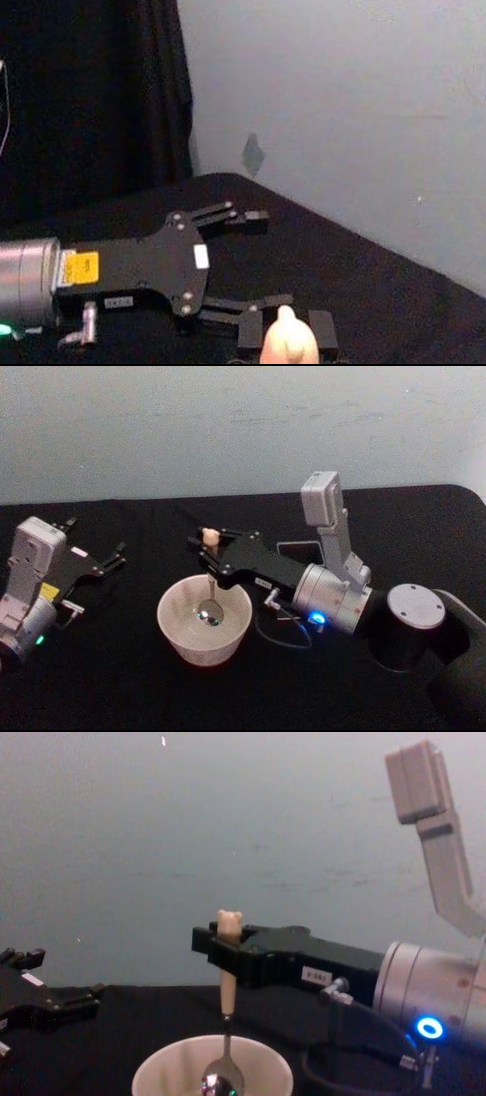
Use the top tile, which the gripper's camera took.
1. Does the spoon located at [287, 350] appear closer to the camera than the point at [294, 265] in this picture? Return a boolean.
True
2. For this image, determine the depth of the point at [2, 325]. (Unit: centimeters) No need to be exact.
It's 31 centimeters away.
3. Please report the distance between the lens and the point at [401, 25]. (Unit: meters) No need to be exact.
The depth is 0.49 meters.
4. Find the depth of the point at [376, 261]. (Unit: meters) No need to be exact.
The depth is 0.56 meters.
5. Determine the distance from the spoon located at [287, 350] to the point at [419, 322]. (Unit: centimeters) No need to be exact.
The distance is about 38 centimeters.
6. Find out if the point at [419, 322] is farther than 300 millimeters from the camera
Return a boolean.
True
